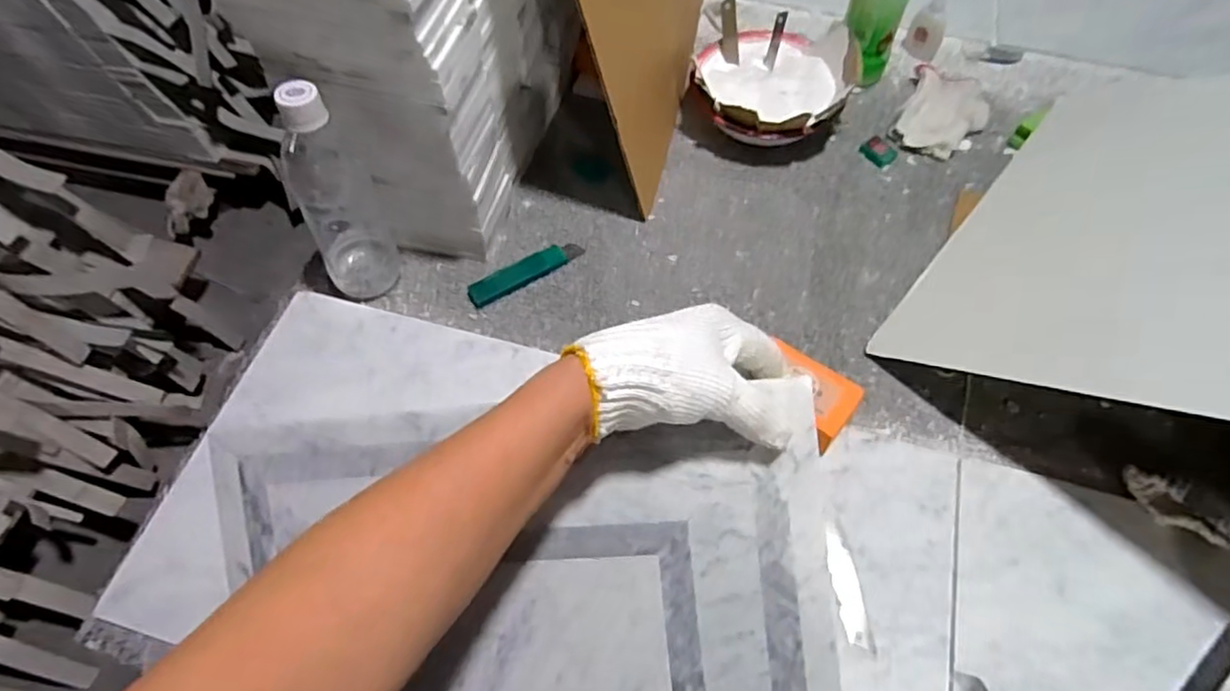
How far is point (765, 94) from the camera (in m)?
0.687
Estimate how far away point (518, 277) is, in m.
0.631
